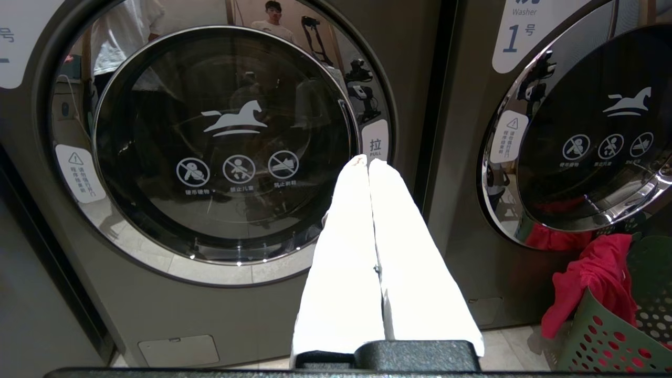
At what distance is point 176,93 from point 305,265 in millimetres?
410

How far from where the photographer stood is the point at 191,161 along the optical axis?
1.896 feet

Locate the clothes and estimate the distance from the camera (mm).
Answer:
(588, 284), 719 mm

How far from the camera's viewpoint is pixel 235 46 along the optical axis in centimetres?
49.9

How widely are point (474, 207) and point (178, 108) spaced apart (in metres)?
0.59

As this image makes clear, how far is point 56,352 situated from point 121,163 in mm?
553

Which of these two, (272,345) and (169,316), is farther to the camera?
(272,345)

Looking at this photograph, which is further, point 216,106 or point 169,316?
point 169,316

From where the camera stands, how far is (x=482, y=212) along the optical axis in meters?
0.73

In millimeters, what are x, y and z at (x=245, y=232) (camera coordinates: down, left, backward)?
(79, 178, -682)

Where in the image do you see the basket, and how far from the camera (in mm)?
(604, 335), 681 mm

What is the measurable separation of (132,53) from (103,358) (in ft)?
2.57

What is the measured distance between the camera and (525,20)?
52.8 centimetres

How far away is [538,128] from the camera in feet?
2.09

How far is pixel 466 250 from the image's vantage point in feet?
2.60

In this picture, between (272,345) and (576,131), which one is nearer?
(576,131)

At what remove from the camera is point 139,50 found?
18.61 inches

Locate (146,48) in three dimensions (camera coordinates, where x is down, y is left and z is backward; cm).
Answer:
(-20.0, 26.3, -47.4)

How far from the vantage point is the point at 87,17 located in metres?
0.44
